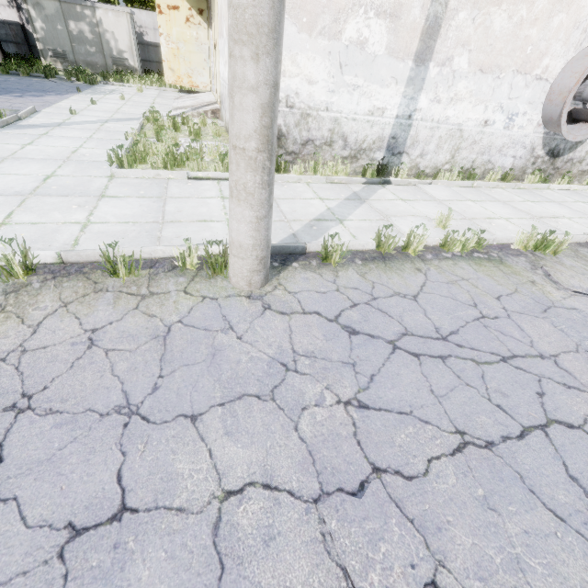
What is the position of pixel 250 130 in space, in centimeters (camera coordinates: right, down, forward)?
(-36, -135, 244)

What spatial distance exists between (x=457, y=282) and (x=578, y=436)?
2.18 metres

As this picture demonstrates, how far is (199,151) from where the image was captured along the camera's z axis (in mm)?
6945

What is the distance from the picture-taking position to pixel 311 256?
4.25 metres

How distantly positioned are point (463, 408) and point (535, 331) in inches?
70.5

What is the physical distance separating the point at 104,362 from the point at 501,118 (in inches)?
414

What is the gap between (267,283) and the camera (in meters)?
3.62

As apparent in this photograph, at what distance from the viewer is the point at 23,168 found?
5.54 meters

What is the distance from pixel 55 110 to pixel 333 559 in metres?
13.6

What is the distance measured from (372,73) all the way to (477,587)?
8104 mm

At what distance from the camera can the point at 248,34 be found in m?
2.08

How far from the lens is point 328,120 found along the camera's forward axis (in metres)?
6.81

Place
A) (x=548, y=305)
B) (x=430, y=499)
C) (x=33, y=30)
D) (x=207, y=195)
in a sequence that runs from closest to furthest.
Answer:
(x=430, y=499) → (x=548, y=305) → (x=207, y=195) → (x=33, y=30)

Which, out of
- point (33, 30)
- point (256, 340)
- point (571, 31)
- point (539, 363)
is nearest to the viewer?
point (256, 340)

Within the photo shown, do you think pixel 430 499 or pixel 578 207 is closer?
pixel 430 499

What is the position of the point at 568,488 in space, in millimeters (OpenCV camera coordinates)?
(1980, 1403, 2123)

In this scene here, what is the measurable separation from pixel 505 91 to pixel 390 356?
8.66 m

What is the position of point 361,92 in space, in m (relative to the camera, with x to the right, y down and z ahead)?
(1.52, -4.55, 6.63)

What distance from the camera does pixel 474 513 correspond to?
6.33ft

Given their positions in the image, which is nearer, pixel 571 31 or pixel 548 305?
pixel 548 305

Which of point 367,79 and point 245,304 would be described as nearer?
point 245,304

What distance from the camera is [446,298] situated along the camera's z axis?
12.6ft

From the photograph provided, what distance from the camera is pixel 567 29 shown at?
23.0 feet
